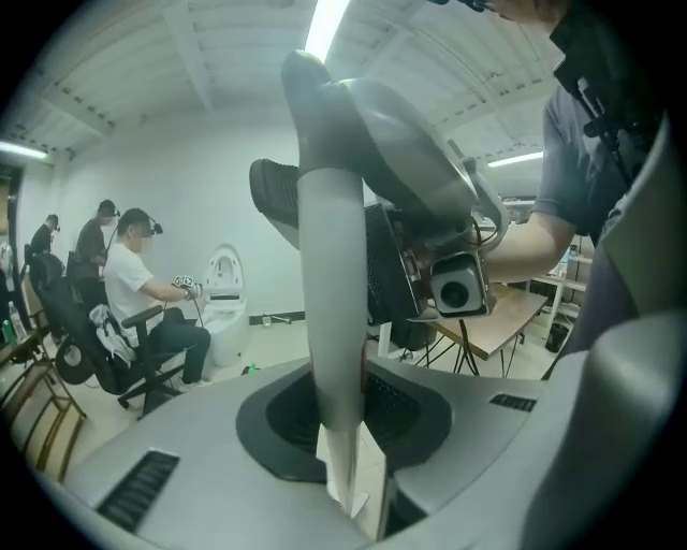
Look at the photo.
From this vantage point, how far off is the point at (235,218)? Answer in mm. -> Around 1580 mm.
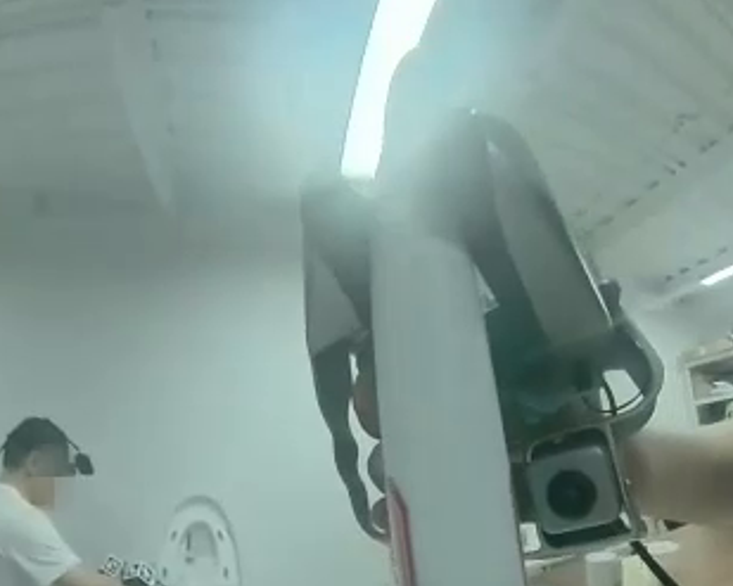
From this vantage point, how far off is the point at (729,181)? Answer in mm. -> Around 1911 mm.
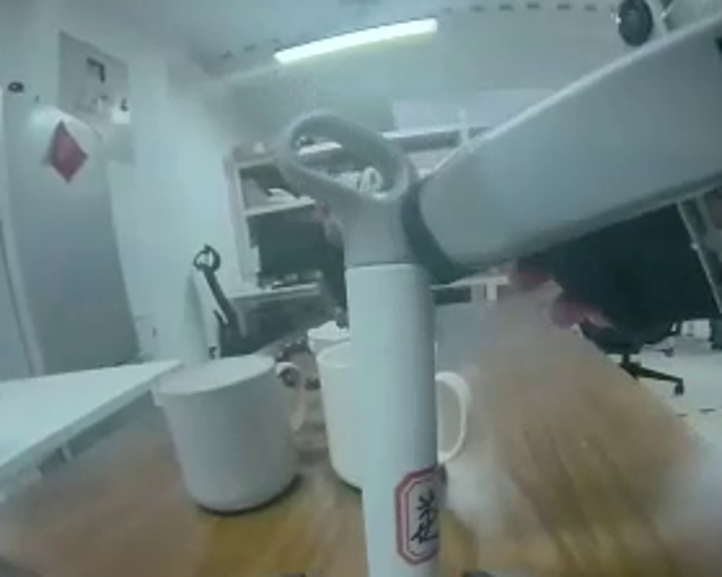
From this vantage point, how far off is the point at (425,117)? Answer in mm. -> Around 3585 mm.
